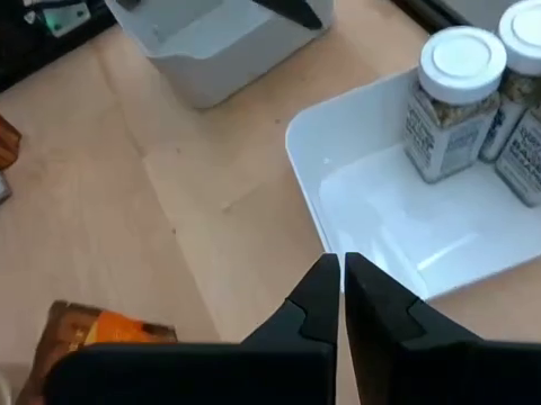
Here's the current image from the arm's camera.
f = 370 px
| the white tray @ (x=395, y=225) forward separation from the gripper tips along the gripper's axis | 161 millimeters |
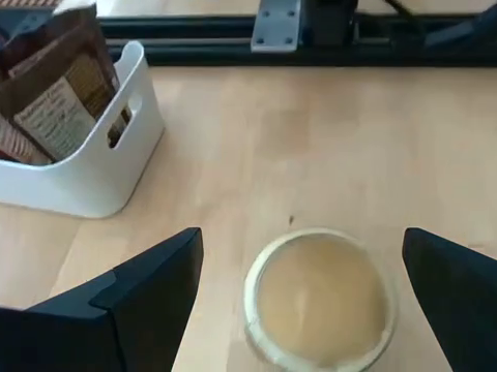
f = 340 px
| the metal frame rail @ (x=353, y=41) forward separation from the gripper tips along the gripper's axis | 298 millimeters |
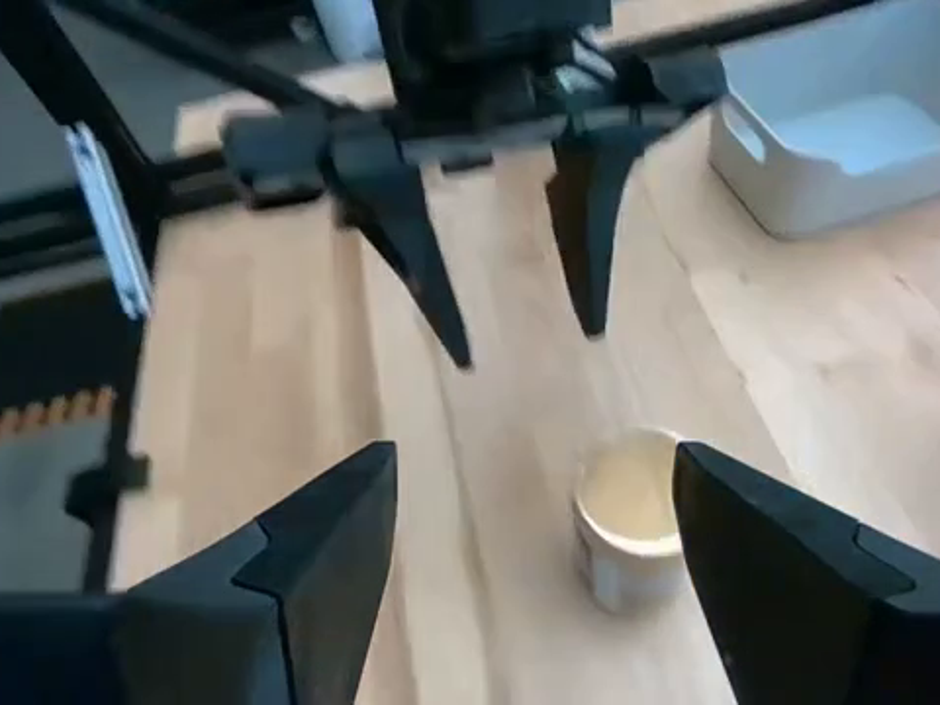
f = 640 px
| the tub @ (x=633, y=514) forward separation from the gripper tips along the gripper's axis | 124 millimeters |
